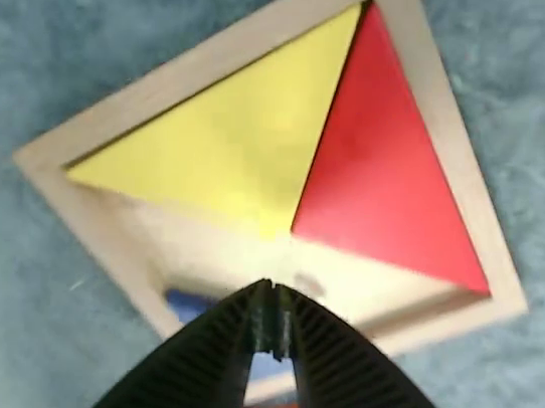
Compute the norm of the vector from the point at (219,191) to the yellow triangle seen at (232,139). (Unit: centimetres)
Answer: 1.7 cm
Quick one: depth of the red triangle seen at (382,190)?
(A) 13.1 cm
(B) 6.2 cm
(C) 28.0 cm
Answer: (A) 13.1 cm
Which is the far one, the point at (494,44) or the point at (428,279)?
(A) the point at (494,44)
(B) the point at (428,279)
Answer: (B) the point at (428,279)
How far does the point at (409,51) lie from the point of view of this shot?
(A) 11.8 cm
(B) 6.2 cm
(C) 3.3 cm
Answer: (A) 11.8 cm
